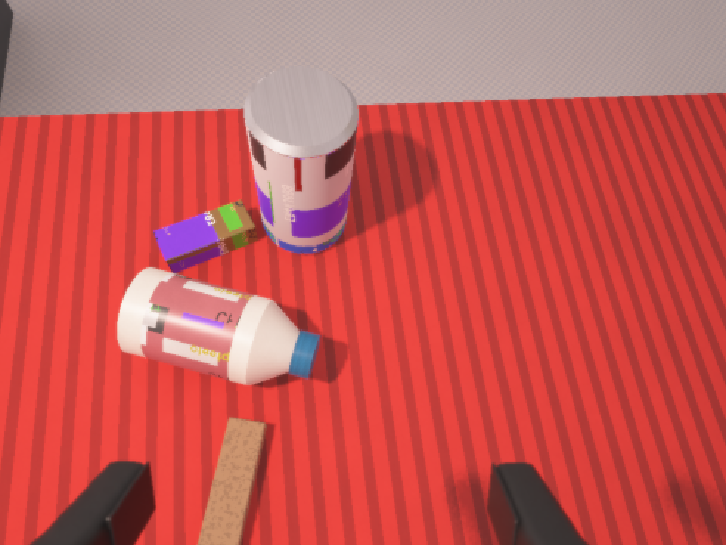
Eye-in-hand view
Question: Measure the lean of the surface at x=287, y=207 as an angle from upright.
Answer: ~0°

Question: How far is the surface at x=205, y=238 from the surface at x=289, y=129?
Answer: ~120 mm

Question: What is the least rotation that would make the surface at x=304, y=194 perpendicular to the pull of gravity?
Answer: ~90°

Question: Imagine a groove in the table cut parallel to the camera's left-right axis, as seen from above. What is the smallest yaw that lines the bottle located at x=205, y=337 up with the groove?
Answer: ~14°

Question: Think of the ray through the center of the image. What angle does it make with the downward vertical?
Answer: ~27°

